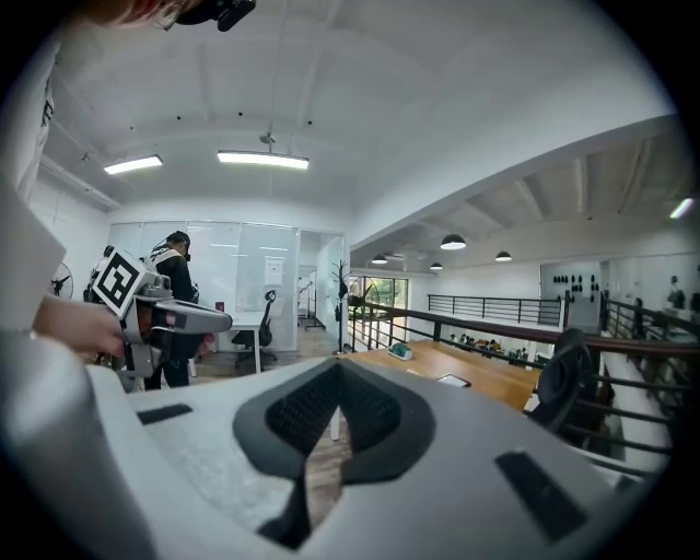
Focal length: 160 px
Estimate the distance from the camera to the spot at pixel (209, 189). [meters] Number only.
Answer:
2.46
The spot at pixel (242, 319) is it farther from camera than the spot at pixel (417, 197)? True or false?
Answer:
True.
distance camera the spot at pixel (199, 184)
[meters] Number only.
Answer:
2.37
